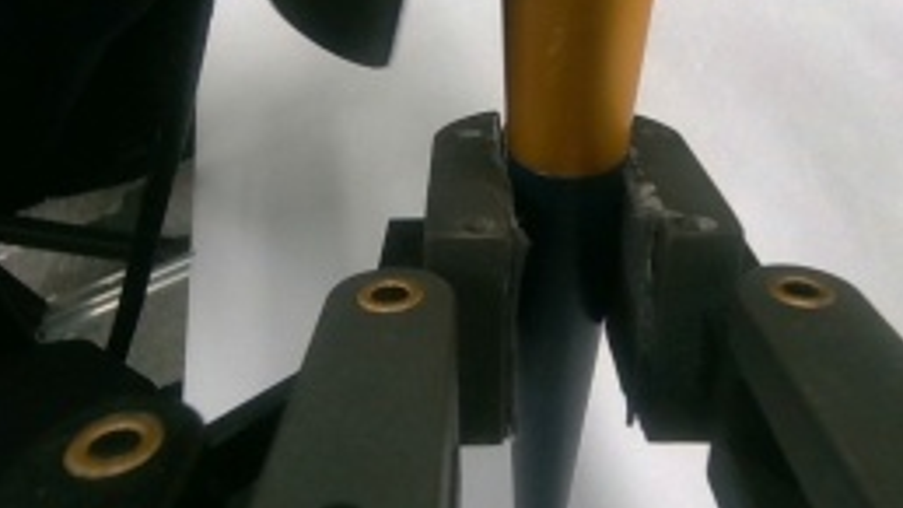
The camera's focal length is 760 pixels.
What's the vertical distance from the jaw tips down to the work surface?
9.1 cm
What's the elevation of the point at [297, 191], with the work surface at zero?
0.0 cm
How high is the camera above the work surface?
17.6 cm
